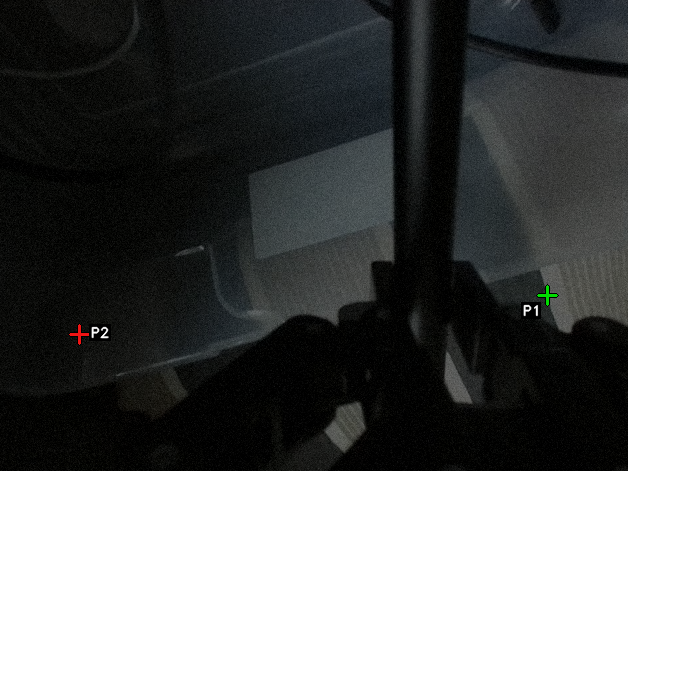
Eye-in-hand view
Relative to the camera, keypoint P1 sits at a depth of 28 centimetres.
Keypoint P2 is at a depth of 27 centimetres.
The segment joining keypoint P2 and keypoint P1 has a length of 26 centimetres.
